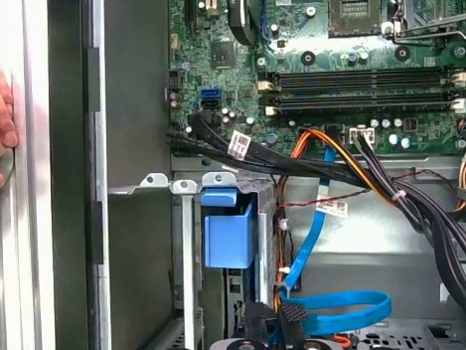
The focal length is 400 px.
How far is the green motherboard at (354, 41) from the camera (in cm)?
32.5
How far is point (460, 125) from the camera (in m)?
0.30
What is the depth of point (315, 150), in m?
0.32
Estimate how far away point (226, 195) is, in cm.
19.1
